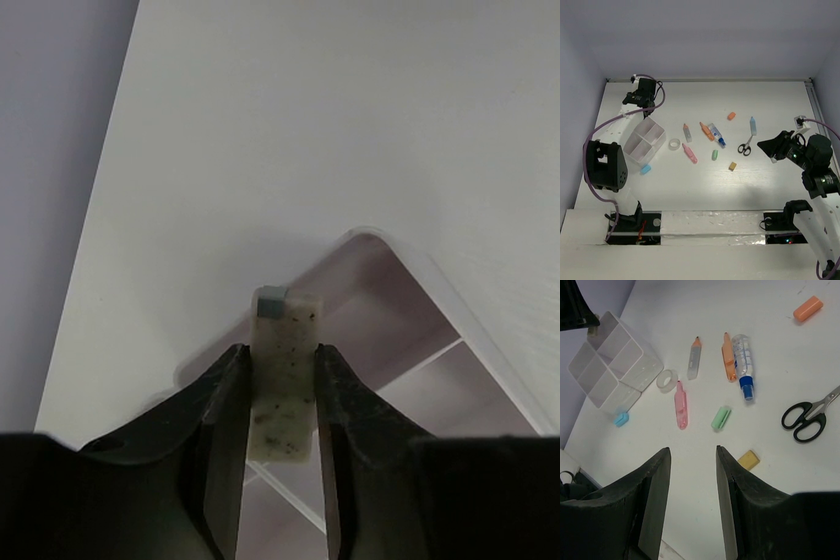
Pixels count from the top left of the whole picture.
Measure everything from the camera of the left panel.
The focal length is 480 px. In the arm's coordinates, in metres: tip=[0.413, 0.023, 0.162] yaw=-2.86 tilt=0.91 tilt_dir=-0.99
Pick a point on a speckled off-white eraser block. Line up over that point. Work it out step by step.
Speckled off-white eraser block: at (285, 326)
Spot straight below the gripper: (283, 353)
Offset right in the image ~ 0.005 m
Offset up in the image ~ 0.009 m
Image right, in the arm's axes = (cos(yaw), sin(yaw)) = (cos(-2.86), sin(-2.86)) = (-0.961, -0.278)
Image up, in the arm's axes = (-sin(yaw), cos(yaw)) = (0.278, -0.961)
Move = offset right * image right + offset up * image up = 0.005 * (-0.961, -0.278) + 0.009 * (0.278, -0.961) = (-0.002, -0.010) m
New position = tip + move = (0.413, 0.023) + (-0.002, -0.010) = (0.411, 0.013) m
Distance to move = sqrt((-0.002)**2 + (-0.010)**2) = 0.010 m
Lined up already (within 0.02 m)? 0.010 < 0.02, so yes
